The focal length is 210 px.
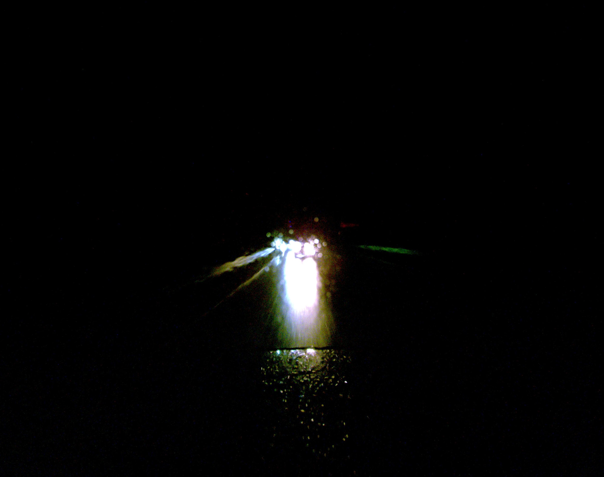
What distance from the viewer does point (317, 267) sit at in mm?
12442

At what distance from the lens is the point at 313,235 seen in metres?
20.4

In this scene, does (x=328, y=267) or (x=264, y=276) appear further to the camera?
(x=328, y=267)

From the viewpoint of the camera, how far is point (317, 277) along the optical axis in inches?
362

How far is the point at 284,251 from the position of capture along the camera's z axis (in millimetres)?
30416

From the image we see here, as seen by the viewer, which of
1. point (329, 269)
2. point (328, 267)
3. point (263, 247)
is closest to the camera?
point (329, 269)

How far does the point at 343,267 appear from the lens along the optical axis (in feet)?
39.2

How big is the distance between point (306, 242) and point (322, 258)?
4.38 meters

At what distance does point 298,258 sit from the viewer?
19366 mm

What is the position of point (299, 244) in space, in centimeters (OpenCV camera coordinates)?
(-32, 37, 1945)

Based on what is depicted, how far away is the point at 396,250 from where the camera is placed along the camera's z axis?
14906 mm

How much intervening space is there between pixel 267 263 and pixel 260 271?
153 inches

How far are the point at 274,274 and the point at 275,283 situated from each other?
1948 millimetres

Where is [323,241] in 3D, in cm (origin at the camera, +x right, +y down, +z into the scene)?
(716, 9, 7432)

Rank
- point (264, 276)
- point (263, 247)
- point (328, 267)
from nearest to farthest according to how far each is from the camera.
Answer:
point (264, 276), point (328, 267), point (263, 247)

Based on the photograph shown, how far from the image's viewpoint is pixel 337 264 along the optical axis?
13.6 meters

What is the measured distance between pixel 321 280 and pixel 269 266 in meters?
5.83

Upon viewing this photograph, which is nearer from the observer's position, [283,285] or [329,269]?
[283,285]

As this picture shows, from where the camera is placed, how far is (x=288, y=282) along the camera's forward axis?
832 cm

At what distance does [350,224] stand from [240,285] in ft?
224

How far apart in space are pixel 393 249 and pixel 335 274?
746 cm

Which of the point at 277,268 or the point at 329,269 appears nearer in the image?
the point at 329,269

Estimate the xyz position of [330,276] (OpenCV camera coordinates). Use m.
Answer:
(1.21, 1.59, 9.57)
